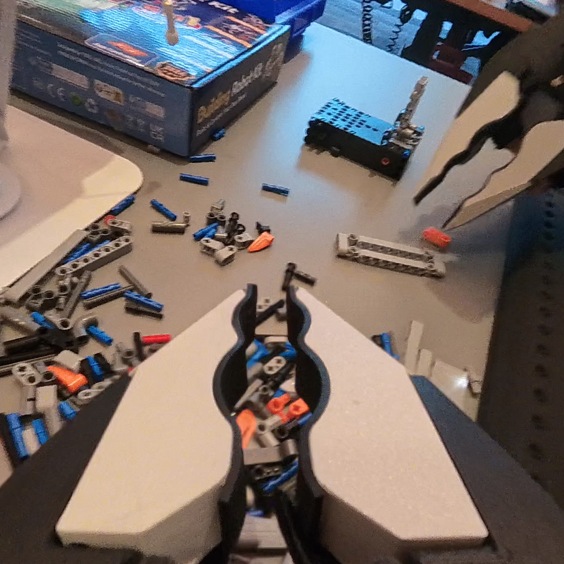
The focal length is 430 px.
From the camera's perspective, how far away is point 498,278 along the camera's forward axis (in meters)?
0.373

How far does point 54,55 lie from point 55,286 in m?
0.221

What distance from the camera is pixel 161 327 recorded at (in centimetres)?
25.7

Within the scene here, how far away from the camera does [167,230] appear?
317 mm

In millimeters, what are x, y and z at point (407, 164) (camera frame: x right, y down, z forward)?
(132, -119, 480)

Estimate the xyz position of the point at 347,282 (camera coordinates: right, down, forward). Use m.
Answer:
(0.048, 0.003, 0.326)

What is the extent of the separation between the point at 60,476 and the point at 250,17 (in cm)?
53.1

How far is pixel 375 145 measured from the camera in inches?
17.33

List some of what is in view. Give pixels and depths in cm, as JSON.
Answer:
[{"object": "black perforated strip", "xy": [559, 352], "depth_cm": 29.3}, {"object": "blue printed box", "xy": [94, 48], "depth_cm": 36.1}, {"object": "black perforated block", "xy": [357, 137], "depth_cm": 44.3}]

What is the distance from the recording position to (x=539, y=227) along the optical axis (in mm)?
410

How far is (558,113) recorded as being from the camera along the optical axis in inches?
12.55

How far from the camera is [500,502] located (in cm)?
6.5

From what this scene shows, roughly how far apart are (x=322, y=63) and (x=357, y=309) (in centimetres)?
44.9

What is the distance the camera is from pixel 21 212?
294 mm
